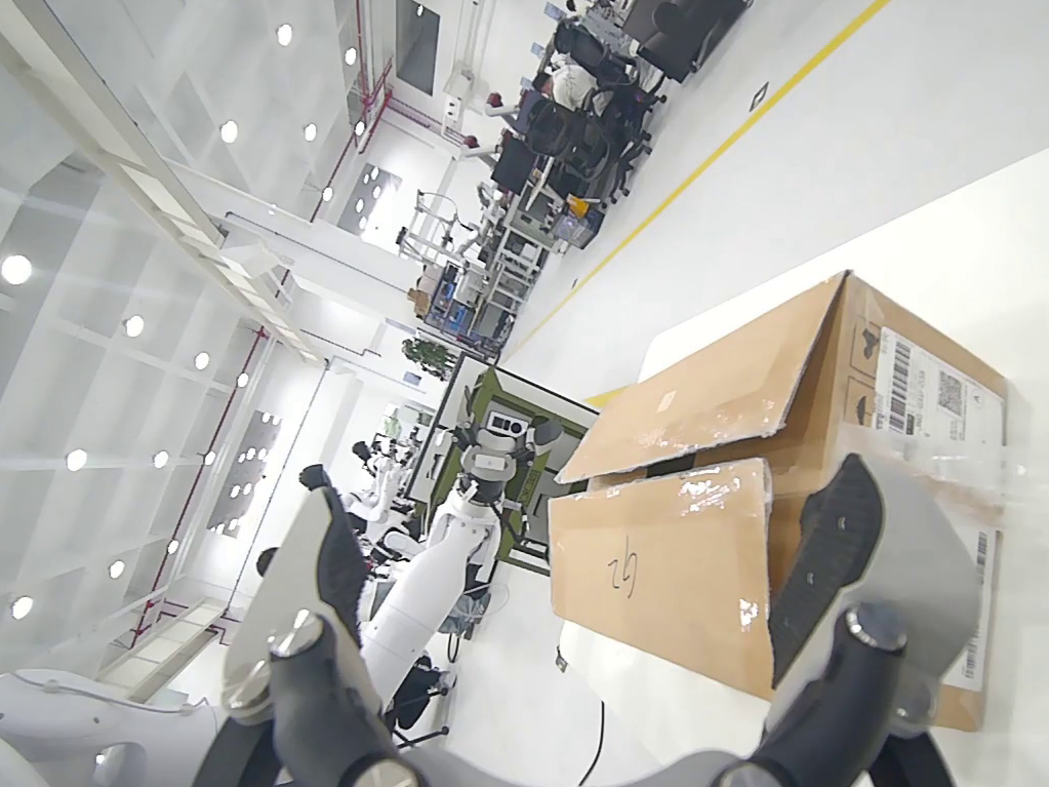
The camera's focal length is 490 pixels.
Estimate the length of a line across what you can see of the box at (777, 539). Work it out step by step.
Physical size ≈ 23.5 cm
Edges: (753, 694), (817, 285)
Size in the image = √((817 - 753)² + (694 - 285)²) = 414 px
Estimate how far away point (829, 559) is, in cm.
8.8
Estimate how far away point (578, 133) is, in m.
4.06
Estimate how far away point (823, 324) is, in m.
0.27
